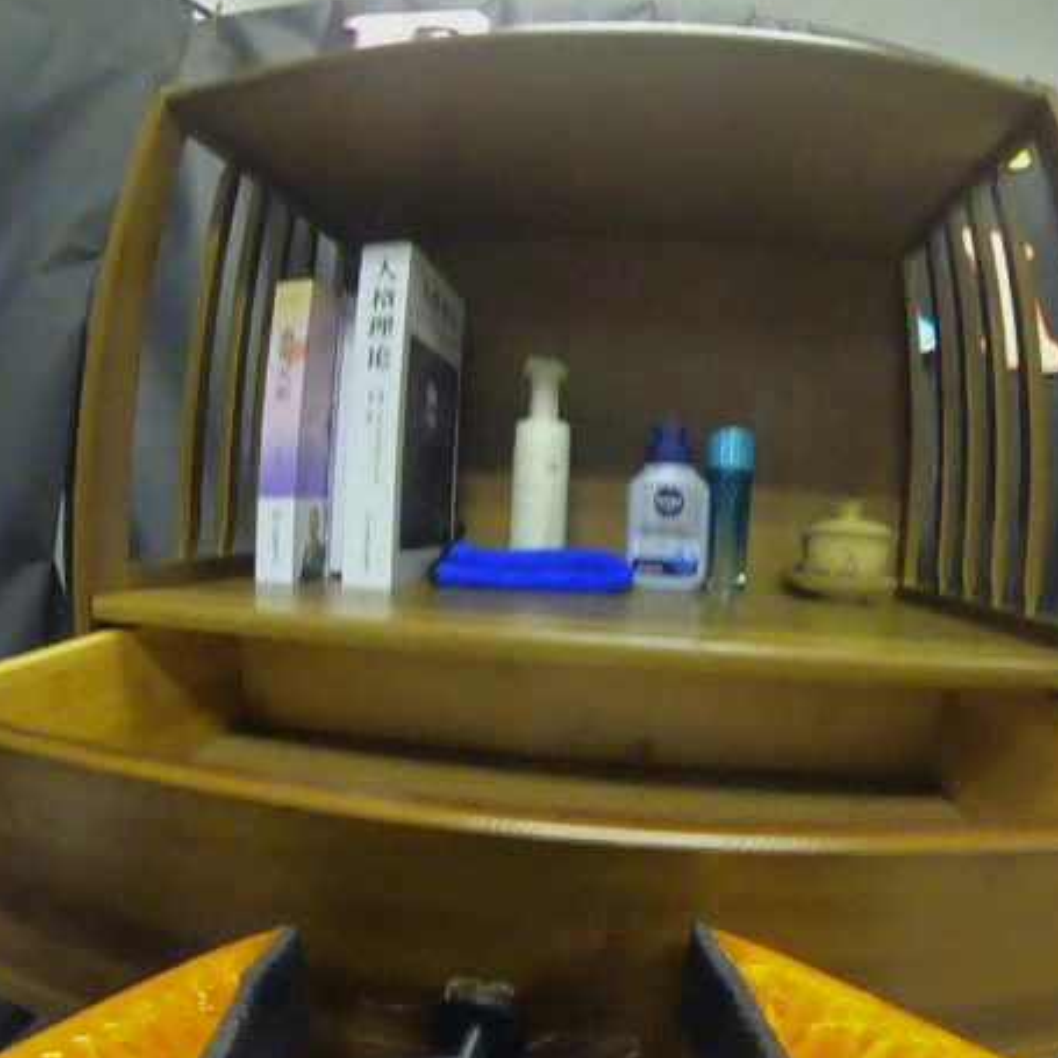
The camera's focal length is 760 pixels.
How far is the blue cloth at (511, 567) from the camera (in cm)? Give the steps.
Real size: about 13.0 cm
Edges: (438, 564), (629, 573)
Size in pixels = sqrt((629 - 438)^2 + (573 - 564)^2) = 191 px
Depth = focal length * real size / size in pixels = 760 * 13.0 / 191 = 51.7 cm
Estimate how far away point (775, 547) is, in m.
0.636
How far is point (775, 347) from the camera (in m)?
0.609
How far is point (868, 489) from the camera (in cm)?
61.3
